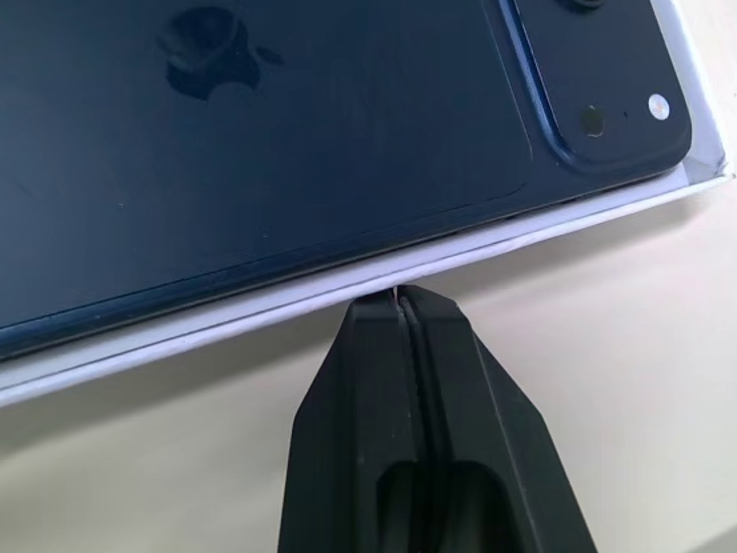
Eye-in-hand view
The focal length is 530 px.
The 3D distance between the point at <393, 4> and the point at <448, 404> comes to 8.0 cm.
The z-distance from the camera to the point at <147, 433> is 10.7 cm.
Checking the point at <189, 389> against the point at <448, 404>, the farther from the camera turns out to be the point at <189, 389>.
